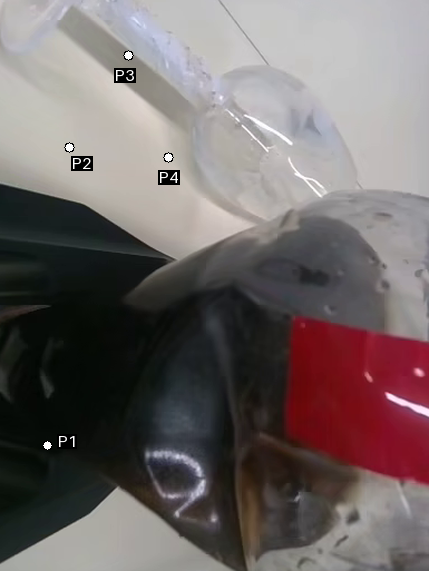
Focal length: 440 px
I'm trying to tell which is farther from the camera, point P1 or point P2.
Point P2
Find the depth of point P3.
0.210m
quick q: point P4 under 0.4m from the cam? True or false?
True
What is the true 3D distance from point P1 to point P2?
0.155m
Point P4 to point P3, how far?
0.050m
